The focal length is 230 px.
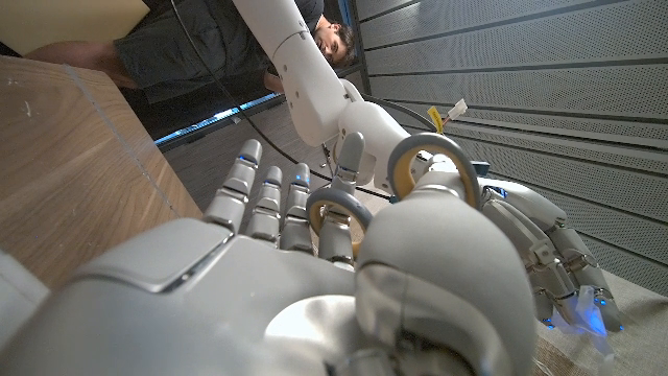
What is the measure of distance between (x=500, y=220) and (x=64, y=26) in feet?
5.42

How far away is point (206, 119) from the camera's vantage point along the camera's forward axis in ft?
5.64

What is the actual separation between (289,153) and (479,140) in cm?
147.2

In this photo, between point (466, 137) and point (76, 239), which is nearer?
point (76, 239)

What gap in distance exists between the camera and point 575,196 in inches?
46.94

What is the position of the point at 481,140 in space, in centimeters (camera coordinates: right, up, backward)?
(93.3, 33.4, -151.2)

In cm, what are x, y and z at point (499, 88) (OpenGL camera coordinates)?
(89.4, 55.3, -128.9)

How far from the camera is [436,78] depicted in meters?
1.61

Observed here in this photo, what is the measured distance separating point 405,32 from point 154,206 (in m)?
1.84

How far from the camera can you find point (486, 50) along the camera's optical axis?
4.132 feet

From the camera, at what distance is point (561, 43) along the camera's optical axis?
1.00 meters

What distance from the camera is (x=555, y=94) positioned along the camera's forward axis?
109.1cm

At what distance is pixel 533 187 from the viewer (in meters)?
1.35

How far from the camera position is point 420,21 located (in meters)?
1.52

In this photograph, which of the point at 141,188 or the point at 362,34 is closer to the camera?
the point at 141,188

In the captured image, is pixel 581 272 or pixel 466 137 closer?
pixel 581 272

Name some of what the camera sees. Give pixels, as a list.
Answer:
- rings [436, 166]

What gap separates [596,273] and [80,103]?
2.249ft
